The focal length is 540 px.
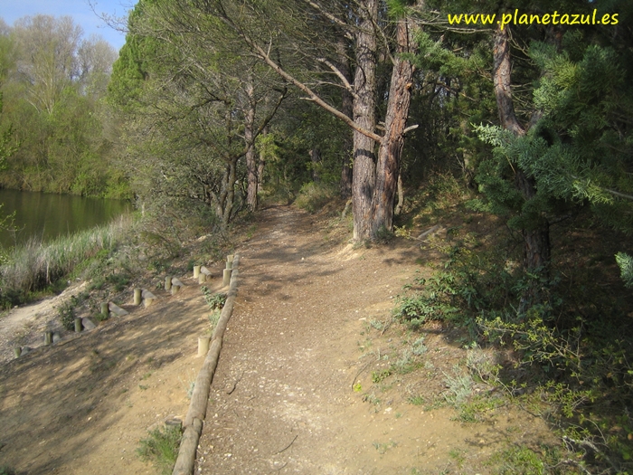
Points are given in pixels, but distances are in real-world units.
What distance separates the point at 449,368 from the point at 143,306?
741cm

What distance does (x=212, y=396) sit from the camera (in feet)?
17.7

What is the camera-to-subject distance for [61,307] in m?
12.1

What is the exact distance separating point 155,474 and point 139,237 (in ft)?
38.3

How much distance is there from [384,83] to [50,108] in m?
41.0

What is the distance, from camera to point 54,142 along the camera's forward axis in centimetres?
4322

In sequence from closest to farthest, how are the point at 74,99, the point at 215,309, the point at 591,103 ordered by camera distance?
the point at 591,103, the point at 215,309, the point at 74,99

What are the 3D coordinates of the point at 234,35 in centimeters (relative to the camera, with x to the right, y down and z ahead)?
(-160, -395, 1067)

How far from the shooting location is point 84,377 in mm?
7570

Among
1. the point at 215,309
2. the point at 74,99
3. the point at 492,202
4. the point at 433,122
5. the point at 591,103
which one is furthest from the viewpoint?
the point at 74,99

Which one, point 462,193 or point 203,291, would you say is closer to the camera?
point 203,291

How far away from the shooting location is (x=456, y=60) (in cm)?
550

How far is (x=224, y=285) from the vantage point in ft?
32.2

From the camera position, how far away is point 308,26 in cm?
1130

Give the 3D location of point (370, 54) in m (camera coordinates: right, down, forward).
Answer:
(1.11, -3.77, 11.23)

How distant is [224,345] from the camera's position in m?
6.59

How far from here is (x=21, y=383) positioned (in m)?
8.26

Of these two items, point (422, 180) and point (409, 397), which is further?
point (422, 180)

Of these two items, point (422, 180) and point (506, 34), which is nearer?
point (506, 34)

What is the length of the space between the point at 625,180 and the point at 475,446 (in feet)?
6.63

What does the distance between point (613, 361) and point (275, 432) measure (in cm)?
272

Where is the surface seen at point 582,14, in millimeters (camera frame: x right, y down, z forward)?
(1869, -1561, 3822)

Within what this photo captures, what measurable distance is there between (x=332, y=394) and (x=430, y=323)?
1.45 metres
